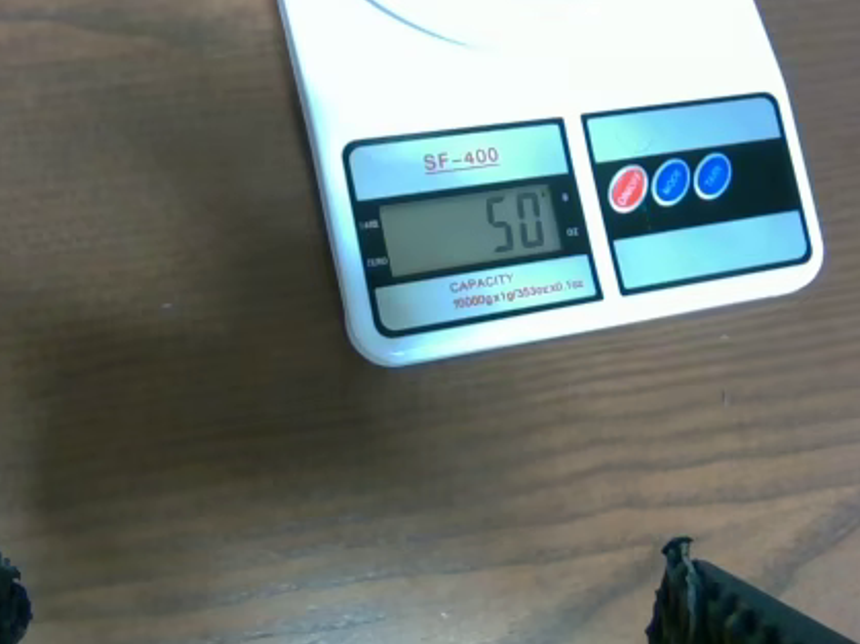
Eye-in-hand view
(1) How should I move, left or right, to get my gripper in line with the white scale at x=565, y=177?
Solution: Right
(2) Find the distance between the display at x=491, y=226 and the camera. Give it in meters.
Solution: About 0.189 meters
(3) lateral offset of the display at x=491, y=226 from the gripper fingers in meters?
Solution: Right by 0.042 meters
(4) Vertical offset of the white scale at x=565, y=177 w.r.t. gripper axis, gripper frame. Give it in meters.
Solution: Up by 0.035 meters
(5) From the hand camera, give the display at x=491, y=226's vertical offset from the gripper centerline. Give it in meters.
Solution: Up by 0.023 meters
